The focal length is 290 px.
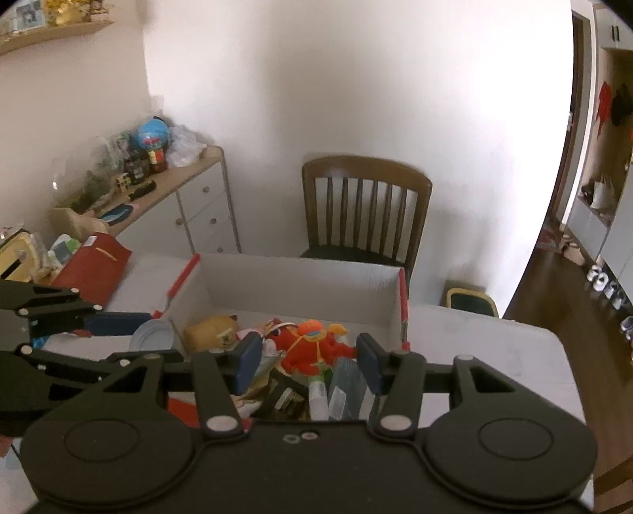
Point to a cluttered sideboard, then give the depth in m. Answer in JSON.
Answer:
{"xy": [186, 198], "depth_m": 0.902}

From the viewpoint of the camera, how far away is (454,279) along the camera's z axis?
3.745 feet

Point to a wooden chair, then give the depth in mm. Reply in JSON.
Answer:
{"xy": [364, 210], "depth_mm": 1055}

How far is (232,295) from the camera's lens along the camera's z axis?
42.3cm

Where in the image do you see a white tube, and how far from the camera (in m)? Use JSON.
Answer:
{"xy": [319, 395], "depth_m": 0.260}

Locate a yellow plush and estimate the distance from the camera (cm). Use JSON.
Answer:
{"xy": [212, 332], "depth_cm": 35.3}

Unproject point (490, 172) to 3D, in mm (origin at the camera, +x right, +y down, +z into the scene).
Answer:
(621, -335, 836)

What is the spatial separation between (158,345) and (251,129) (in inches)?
39.13

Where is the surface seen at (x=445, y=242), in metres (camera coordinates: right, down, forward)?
(0.525, -0.108, 1.056)

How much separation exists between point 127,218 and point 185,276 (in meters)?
0.492

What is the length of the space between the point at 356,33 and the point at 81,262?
966 millimetres

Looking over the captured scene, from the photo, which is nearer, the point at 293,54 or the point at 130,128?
the point at 293,54

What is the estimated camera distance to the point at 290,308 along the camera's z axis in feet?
1.374

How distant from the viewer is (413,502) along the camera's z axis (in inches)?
1.36

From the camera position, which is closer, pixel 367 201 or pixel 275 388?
pixel 275 388

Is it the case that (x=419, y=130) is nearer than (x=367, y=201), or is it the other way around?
(x=419, y=130)

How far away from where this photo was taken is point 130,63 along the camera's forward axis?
78.9cm

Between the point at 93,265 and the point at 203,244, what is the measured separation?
589 millimetres

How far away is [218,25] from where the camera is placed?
2.432 feet

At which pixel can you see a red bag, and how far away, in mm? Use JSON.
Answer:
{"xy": [93, 267], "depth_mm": 466}

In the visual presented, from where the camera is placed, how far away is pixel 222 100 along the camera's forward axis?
3.064 feet

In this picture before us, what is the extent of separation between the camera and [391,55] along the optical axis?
0.708 meters
